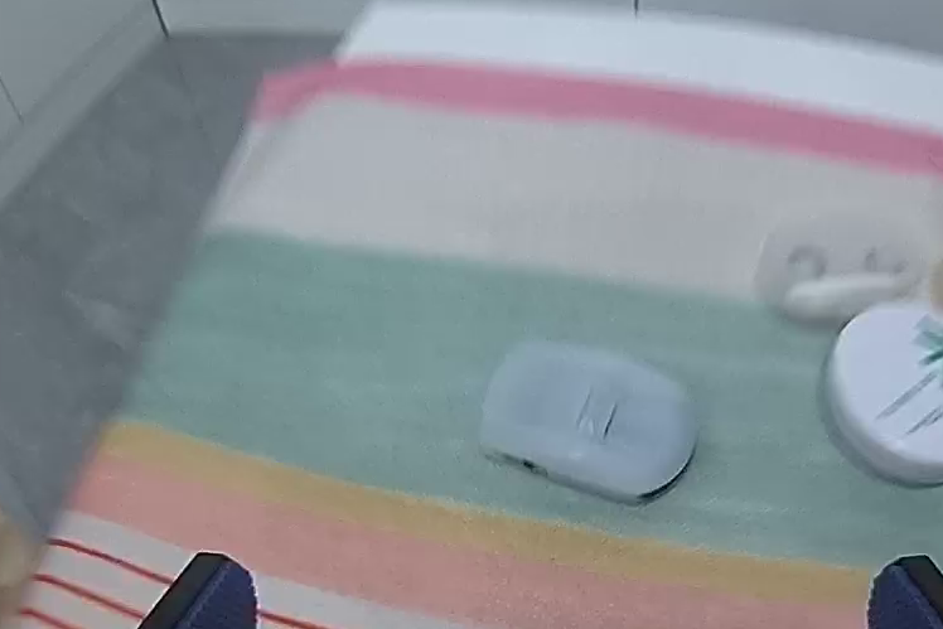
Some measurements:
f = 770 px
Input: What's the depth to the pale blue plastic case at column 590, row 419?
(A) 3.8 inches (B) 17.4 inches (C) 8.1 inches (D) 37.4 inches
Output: (C)
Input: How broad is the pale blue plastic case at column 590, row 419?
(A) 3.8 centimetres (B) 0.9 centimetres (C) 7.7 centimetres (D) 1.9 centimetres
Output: (A)
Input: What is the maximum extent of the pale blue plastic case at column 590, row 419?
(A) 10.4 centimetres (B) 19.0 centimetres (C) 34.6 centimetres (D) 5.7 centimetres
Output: (D)
